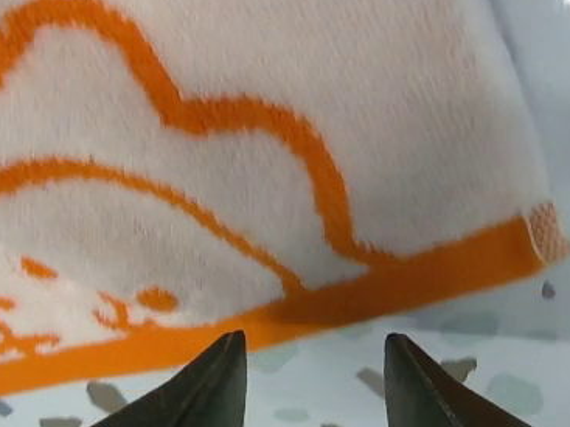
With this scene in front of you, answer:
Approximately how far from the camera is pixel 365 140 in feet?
0.418

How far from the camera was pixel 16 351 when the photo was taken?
196 millimetres

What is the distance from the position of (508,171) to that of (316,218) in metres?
0.043

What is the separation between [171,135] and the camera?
137mm

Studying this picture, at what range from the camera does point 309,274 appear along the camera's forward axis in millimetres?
151

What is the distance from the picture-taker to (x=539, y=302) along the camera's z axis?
0.461ft

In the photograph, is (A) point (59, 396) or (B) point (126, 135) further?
(A) point (59, 396)

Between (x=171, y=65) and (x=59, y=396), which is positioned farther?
(x=59, y=396)

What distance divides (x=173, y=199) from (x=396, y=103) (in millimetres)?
58

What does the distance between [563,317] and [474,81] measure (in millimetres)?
64

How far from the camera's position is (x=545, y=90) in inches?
4.46

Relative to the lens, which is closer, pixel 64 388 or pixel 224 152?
pixel 224 152

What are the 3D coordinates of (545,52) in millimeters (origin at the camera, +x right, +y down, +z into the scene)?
(47, -29, 109)

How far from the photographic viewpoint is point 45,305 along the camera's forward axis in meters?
0.180

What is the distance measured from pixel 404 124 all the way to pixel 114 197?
72mm

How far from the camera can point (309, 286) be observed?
154mm

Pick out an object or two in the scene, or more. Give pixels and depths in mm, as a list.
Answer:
- orange hem (278, 314): 162 mm

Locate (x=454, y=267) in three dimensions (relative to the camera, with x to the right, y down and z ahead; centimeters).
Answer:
(4.0, 1.3, 14.1)
